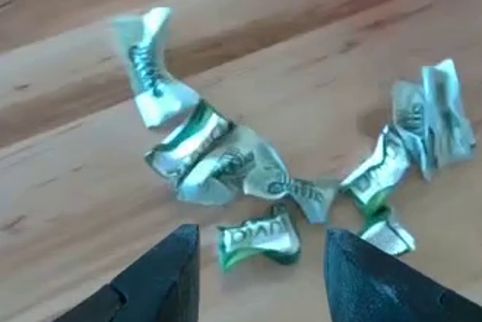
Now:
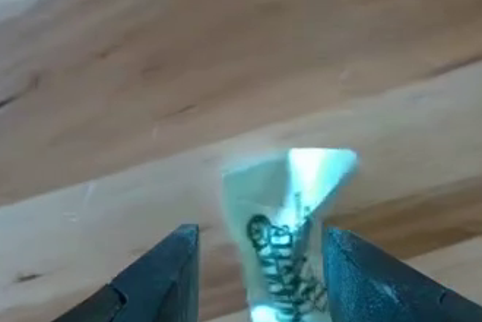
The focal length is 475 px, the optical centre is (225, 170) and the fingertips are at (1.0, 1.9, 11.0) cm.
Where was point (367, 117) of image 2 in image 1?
[174, 3]
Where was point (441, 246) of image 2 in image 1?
[220, 63]
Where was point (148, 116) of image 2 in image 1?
[76, 5]
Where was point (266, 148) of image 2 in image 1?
[131, 17]
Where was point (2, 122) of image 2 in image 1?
[9, 11]
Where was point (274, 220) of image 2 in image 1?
[140, 46]
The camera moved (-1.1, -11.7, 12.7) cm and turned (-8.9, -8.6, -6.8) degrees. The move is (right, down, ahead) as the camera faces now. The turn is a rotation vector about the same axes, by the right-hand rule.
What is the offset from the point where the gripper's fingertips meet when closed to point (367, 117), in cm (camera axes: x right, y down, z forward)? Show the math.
Match in image 1: (174, 3)
Lens distortion: small
With the camera's turn undone = (174, 3) rotated by (8.9, 8.6, 6.8) degrees = (271, -86)
Shift in y = -86 − 117 = -203 px
Pixels from centre = -86 − 170 = -256 px
Depth = (focal length × move down − pixels from centre × move ahead) / shift = (475 × (-11.7) − (-256) × 12.7) / (-203) = (-5557.5 − (-3251.2)) / (-203) = -2306.3 / (-203) = 11.4 cm
Right of the camera = (x − centre x) × depth / focal length = (367 − 225) × 11.4 / 475 = 3.4 cm
Down from the camera = (y − centre y) × depth / focal length = (117 − 170) × 11.4 / 475 = -1.3 cm
From the fingertips = (right, down, depth) − fingertips = (3.4, -1.3, 11.4) − (1.0, 1.9, 11.0) = (2.4, -3.2, 0.4) cm
Between the fingers? no
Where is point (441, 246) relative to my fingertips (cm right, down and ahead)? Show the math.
Match in image 1: (220, 63)
Lens distortion: small
With the camera's turn undone = (220, 63) rotated by (8.9, 8.6, 6.8) degrees = (311, -15)
Shift in y = -15 − 246 = -261 px
Pixels from centre = -15 − 170 = -185 px
Depth = (focal length × move down − pixels from centre × move ahead) / shift = (475 × (-11.7) − (-185) × 12.7) / (-261) = (-5557.5 − (-2349.5)) / (-261) = -3208 / (-261) = 12.3 cm
Right of the camera = (x − centre x) × depth / focal length = (441 − 225) × 12.3 / 475 = 5.6 cm
Down from the camera = (y − centre y) × depth / focal length = (246 − 170) × 12.3 / 475 = 2.0 cm
From the fingertips = (right, down, depth) − fingertips = (5.6, 2.0, 12.3) − (1.0, 1.9, 11.0) = (4.6, 0.1, 1.3) cm
Between the fingers? maybe
